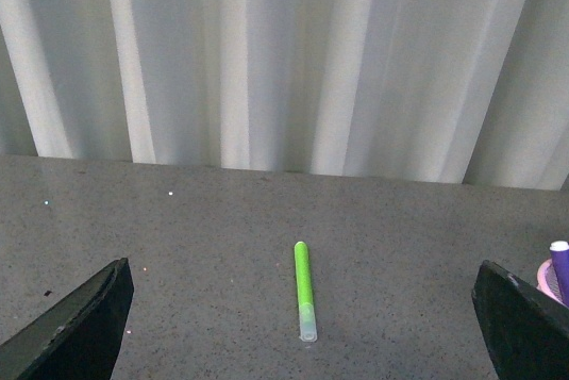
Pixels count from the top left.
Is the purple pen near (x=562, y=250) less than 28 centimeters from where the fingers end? No
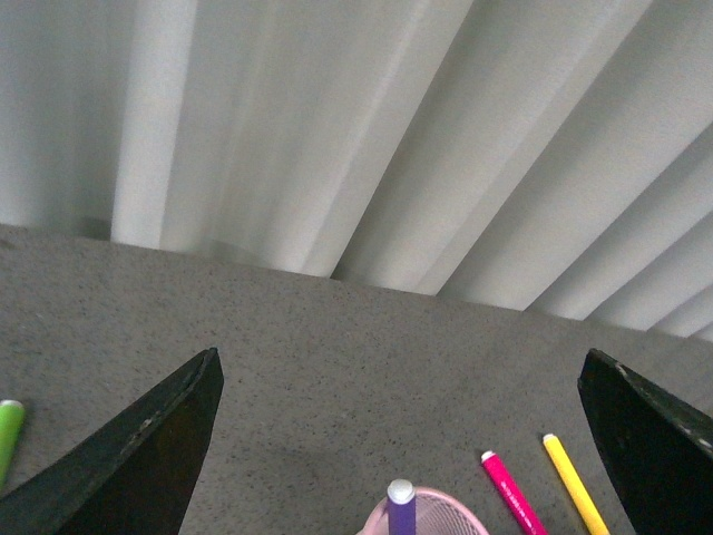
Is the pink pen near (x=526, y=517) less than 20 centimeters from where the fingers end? No
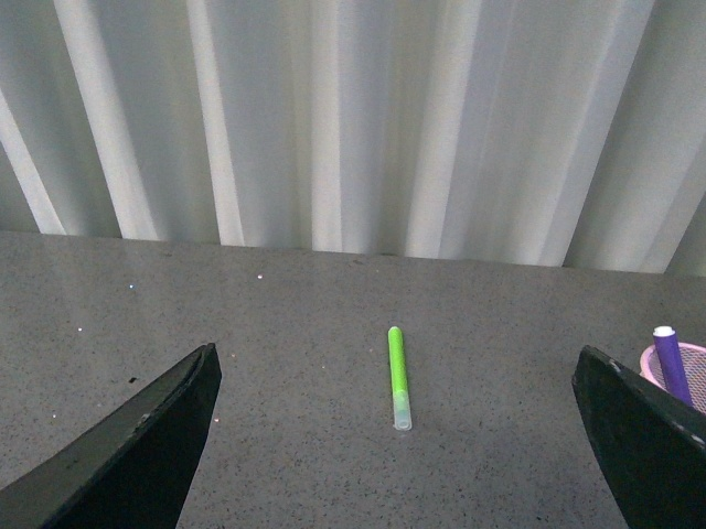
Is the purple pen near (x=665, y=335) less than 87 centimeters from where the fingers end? Yes
